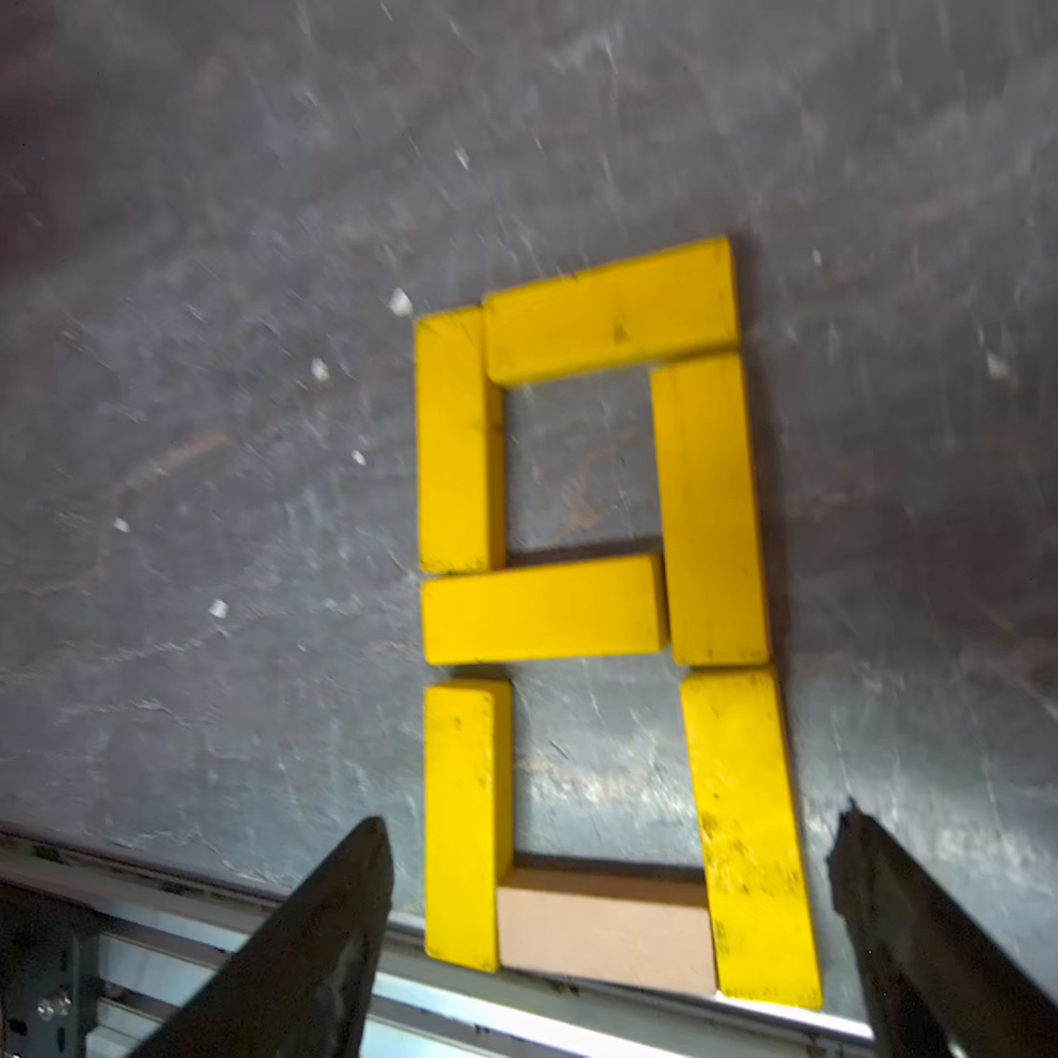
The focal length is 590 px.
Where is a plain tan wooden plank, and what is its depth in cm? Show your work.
Location: (603, 927)
Edges: (499, 921), (712, 940)
Size in the image = √((712 − 499)² + (940 − 921)²) = 214 px
Real size ≈ 7.3 cm
Distance from the camera = focal length × real size / size in the image = 590 × 7.3 / 214 = 20.1 cm
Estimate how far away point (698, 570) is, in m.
0.190
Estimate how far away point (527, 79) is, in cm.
23.6
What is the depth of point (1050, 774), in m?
0.166
